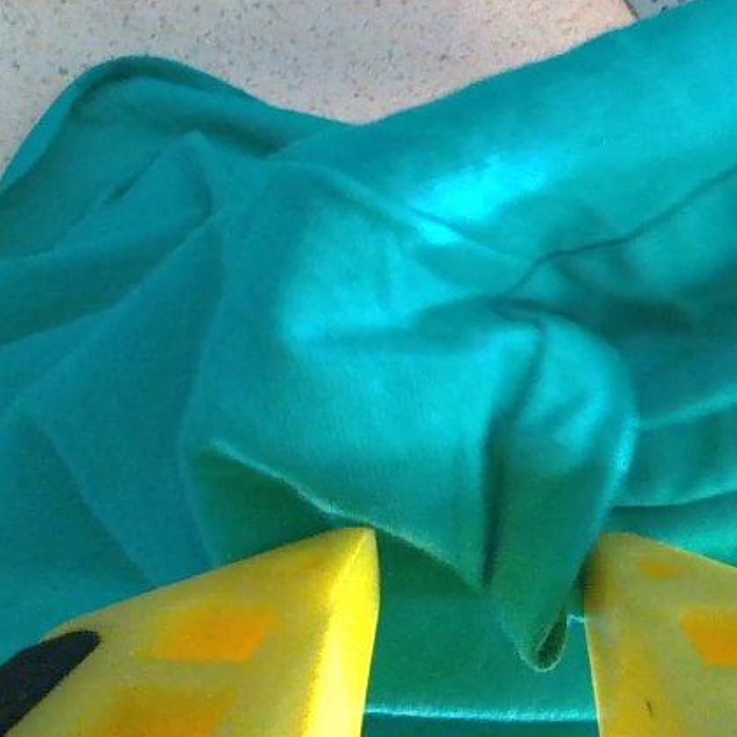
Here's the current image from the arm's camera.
Operator: The teal cloth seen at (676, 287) — how far ahead of the fingertips along the approach axis?
A) 0.030 m B) 0.124 m C) 0.250 m D) 0.061 m
Robot: D
Operator: hmm, the teal cloth... left of my hand or right?
A) right B) left
Robot: A
Operator: I'd like to know the vertical offset, gripper frame, from my fingers' line to the teal cloth.
Robot: 0.014 m up
